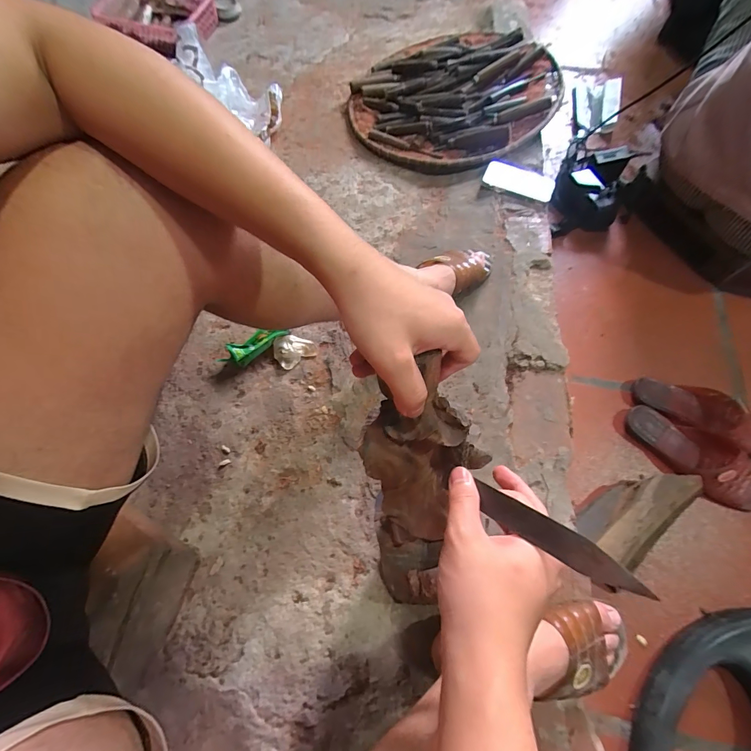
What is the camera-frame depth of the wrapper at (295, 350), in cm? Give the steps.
Edge pixels: (273, 352), (317, 352)
Real size across the line of sight ≈ 8.2 cm
Apparent size = 317 - 273 = 44 px
Focal length ≈ 360 px
Depth = focal length * real size / apparent size = 360 * 8.2 / 44 = 67.1 cm
